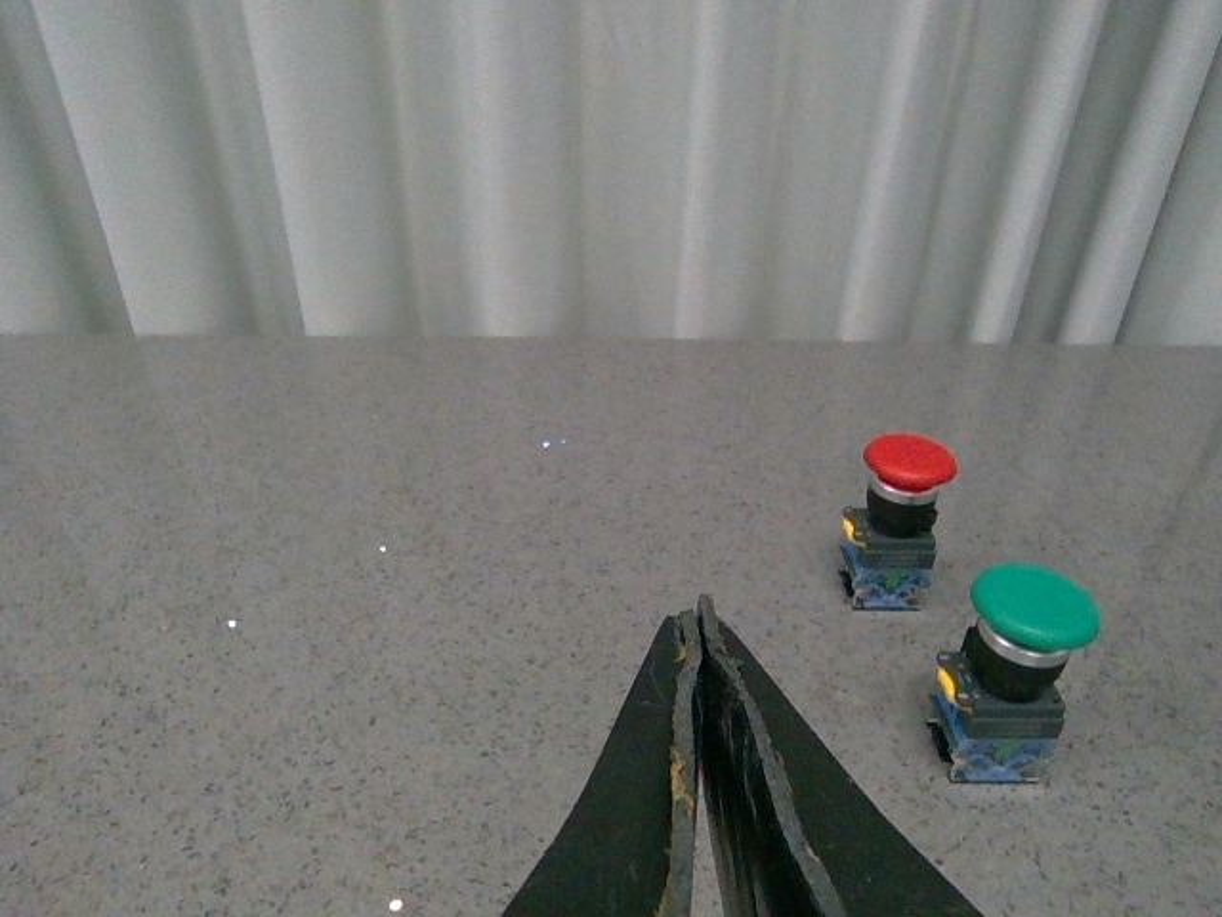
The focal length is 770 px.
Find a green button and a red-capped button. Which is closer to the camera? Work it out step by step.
Green button: pixel (1033, 606), depth ≈ 24.3 cm
Red-capped button: pixel (909, 463), depth ≈ 32.0 cm
Depths: 24.3 < 32.0
Answer: green button
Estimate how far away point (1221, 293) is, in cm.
63.4
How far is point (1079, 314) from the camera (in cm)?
64.6
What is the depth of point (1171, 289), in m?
0.638
